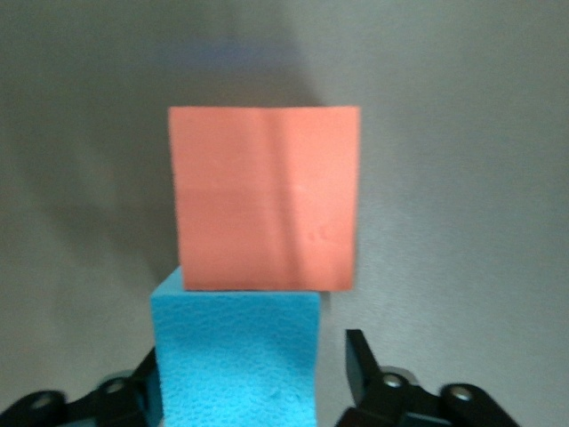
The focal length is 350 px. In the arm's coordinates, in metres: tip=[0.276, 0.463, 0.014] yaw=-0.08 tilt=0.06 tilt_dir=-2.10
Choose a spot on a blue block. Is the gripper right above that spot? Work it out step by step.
Blue block: pixel (236, 356)
Going straight down, the gripper lands at: (263, 340)
Error right in the picture ≈ -0.006 m
Error up in the picture ≈ 0.019 m (measured parallel to the ground, though from here the point appears below the landing spot)
Picture right, in the arm's axes = (cos(yaw), sin(yaw)) = (cos(-0.08), sin(-0.08)) = (0.997, -0.080)
Picture up, in the arm's axes = (-sin(yaw), cos(yaw)) = (0.080, 0.997)
Move = error right × picture right + error up × picture up = -0.006 × (0.997, -0.080) + 0.019 × (0.080, 0.997) = (-0.004, 0.019) m
Goal = tip + move = (0.276, 0.463) + (-0.004, 0.019) = (0.272, 0.482) m
Distance to move = √((-0.004)² + 0.019²) = 0.019 m
Lined up (within 0.02 m)? 0.019 < 0.02, so yes
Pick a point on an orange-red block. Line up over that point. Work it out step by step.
Orange-red block: pixel (265, 198)
Going straight down, the gripper lands at: (263, 340)
Error right in the picture ≈ 0.006 m
Error up in the picture ≈ 0.073 m
Picture right, in the arm's axes = (cos(yaw), sin(yaw)) = (cos(-0.08), sin(-0.08)) = (0.997, -0.080)
Picture up, in the arm's axes = (-sin(yaw), cos(yaw)) = (0.080, 0.997)
Move = error right × picture right + error up × picture up = 0.006 × (0.997, -0.080) + 0.073 × (0.080, 0.997) = (0.012, 0.072) m
Goal = tip + move = (0.276, 0.463) + (0.012, 0.072) = (0.288, 0.535) m
Distance to move = √(0.012² + 0.072²) = 0.073 m
Lined up to begin with (within 0.02 m)? 0.073 ≥ 0.02, so no
